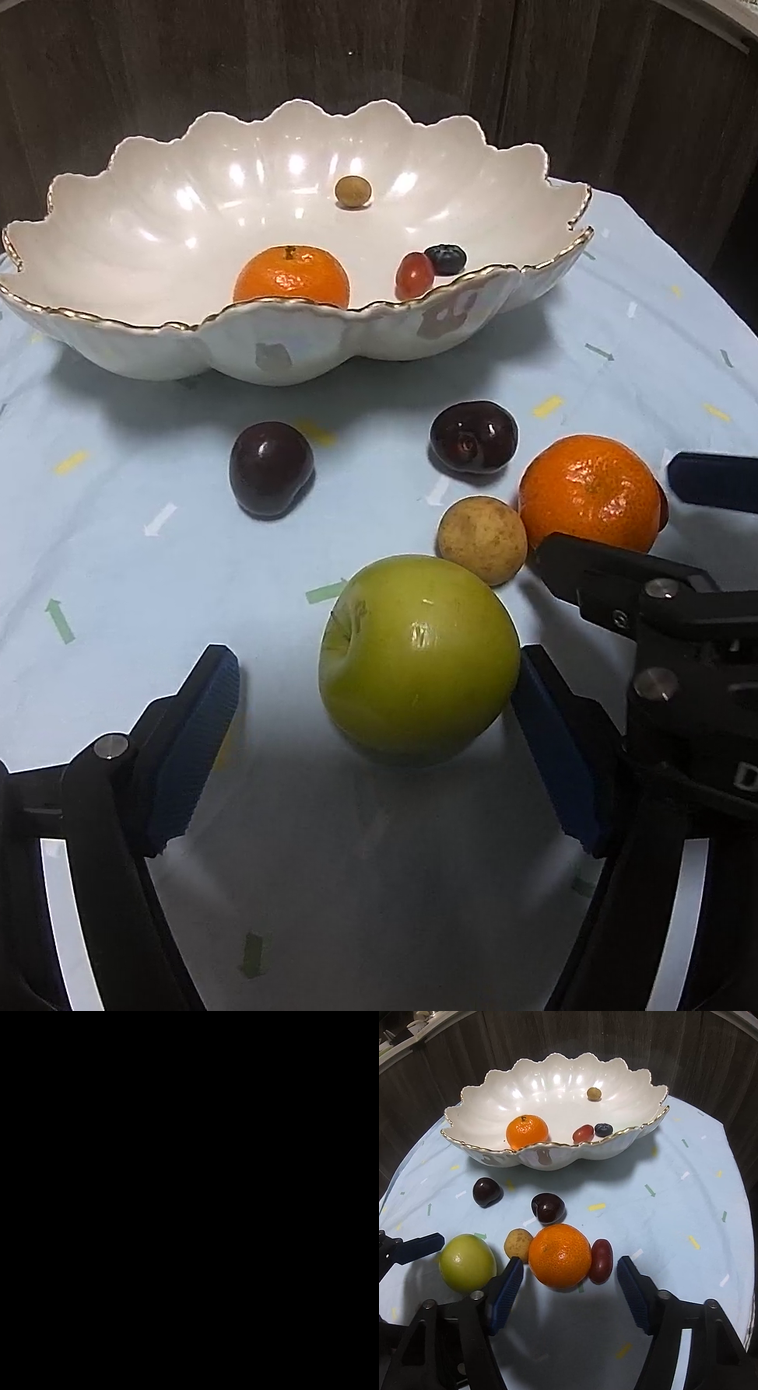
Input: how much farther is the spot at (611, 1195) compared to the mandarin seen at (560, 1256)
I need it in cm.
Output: approx. 5.9 cm
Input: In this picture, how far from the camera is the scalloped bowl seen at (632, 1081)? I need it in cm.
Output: approx. 21.6 cm
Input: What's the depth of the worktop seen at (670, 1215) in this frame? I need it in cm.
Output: approx. 15.0 cm
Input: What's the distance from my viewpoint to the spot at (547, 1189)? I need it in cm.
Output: approx. 17.7 cm
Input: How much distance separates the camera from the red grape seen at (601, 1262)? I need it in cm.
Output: approx. 12.1 cm
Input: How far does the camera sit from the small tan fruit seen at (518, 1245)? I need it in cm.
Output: approx. 12.7 cm
